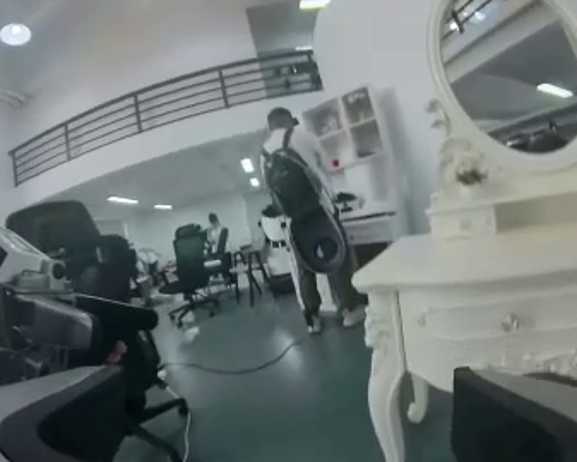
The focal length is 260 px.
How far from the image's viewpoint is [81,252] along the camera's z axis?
0.721 metres

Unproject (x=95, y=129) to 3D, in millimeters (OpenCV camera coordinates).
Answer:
(-3072, -1652, 3436)

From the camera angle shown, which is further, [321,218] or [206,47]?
[206,47]

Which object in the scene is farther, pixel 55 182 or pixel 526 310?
pixel 55 182

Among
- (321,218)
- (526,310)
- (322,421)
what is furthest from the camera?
(321,218)

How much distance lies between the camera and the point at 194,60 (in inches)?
138.38

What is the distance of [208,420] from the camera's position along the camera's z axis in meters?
1.088

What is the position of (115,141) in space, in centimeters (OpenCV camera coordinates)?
(-266.7, -141.3, 348.1)

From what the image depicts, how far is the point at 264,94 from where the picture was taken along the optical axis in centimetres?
366.9

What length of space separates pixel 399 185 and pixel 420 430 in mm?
1852

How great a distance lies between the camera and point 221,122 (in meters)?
3.575

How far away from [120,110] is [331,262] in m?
4.002

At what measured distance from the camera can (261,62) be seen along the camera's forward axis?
3594mm

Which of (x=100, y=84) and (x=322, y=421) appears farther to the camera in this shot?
(x=100, y=84)

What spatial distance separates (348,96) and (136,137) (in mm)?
3178

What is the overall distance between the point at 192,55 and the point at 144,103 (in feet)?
3.461

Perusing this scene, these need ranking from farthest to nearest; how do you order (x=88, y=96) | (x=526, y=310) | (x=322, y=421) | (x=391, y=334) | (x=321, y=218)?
1. (x=88, y=96)
2. (x=321, y=218)
3. (x=322, y=421)
4. (x=391, y=334)
5. (x=526, y=310)

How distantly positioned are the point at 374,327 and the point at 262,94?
392.0cm

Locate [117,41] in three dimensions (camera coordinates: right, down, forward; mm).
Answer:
(-2857, -3211, 3348)

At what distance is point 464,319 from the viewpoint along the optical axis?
39.3 cm

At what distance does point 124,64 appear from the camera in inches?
133.85

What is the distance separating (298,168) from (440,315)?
1.360 meters

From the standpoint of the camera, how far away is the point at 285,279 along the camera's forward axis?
2.956m
